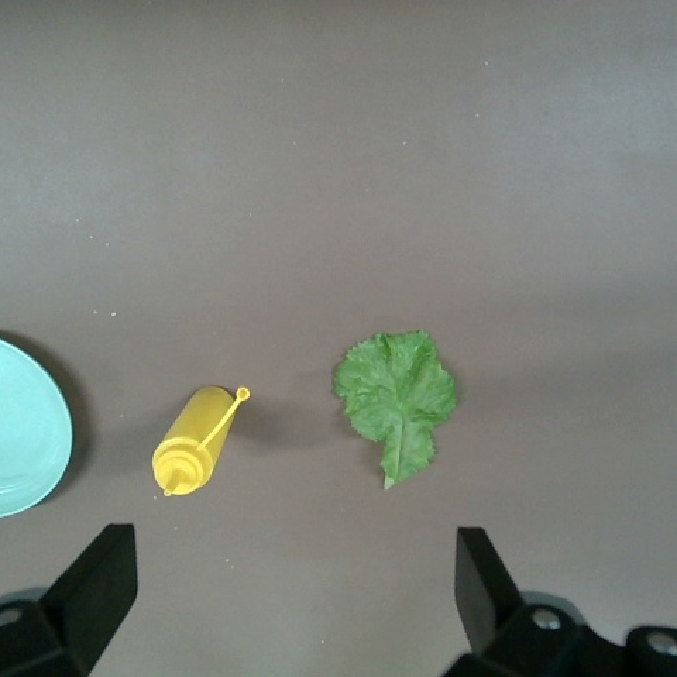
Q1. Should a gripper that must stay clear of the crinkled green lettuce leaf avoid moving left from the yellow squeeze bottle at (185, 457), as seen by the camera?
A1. no

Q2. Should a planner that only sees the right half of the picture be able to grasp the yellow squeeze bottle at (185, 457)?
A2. no

